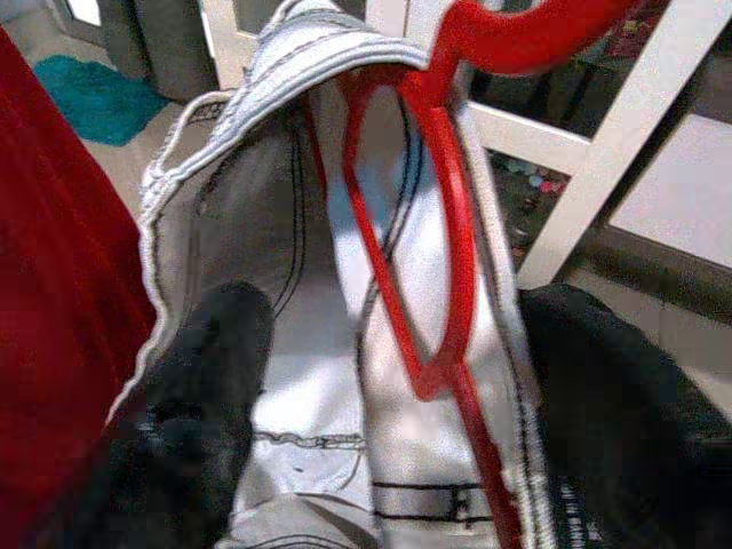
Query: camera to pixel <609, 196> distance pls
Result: 28.7 inches or so.
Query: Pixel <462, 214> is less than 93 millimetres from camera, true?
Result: Yes.
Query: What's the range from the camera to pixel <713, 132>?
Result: It's roughly 23.3 inches from the lens.
